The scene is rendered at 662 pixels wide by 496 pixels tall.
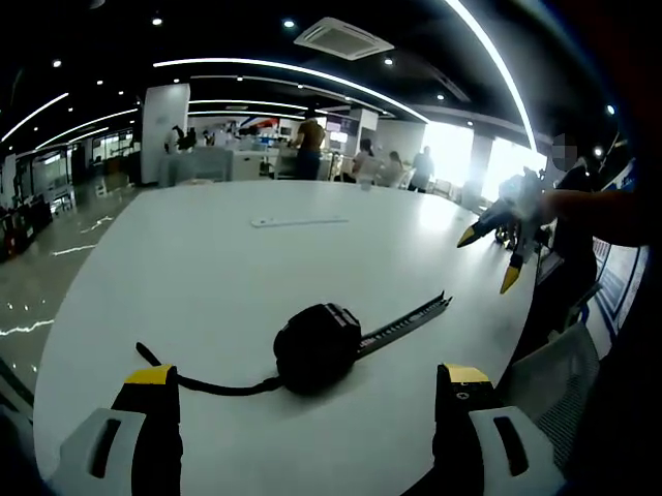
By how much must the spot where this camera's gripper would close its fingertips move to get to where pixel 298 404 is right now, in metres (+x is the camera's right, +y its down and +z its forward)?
(-0.024, 0.084, 0.068)

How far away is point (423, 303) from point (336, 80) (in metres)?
5.23

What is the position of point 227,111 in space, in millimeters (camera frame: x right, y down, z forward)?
(-2599, -4263, 4737)

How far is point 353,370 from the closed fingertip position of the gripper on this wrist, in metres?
0.13

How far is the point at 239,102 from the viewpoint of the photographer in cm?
479.0

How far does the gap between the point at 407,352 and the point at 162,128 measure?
19.302ft

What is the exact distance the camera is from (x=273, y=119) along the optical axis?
520.4cm

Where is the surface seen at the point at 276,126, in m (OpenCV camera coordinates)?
(-1.167, -3.737, 5.169)

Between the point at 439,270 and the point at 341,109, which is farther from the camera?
the point at 341,109

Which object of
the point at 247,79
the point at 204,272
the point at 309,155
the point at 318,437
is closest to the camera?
the point at 318,437

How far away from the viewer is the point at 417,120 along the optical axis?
16.021ft

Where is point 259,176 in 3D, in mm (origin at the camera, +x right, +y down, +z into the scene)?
(-1098, -1568, 3715)

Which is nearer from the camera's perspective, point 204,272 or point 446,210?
point 204,272

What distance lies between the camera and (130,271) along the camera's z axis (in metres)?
0.30

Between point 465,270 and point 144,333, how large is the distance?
2.249 feet

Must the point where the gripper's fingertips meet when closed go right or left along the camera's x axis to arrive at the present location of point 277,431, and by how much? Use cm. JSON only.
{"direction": "left", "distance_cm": 4.1}

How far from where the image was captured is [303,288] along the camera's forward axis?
346 mm

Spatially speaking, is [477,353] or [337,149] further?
[337,149]

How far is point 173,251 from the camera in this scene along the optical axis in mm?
379

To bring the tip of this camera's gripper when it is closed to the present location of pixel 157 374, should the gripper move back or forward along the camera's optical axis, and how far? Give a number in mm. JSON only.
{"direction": "back", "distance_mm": 43}

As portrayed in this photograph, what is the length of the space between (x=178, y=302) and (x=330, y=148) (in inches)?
199.42

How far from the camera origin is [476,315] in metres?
0.33

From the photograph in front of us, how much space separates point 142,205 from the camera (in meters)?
0.60

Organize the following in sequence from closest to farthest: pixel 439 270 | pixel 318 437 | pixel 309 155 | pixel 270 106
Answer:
pixel 318 437
pixel 439 270
pixel 309 155
pixel 270 106

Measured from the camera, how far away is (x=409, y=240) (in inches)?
23.57

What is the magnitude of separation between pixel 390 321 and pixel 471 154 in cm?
560.3

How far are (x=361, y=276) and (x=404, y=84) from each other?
559.2 cm
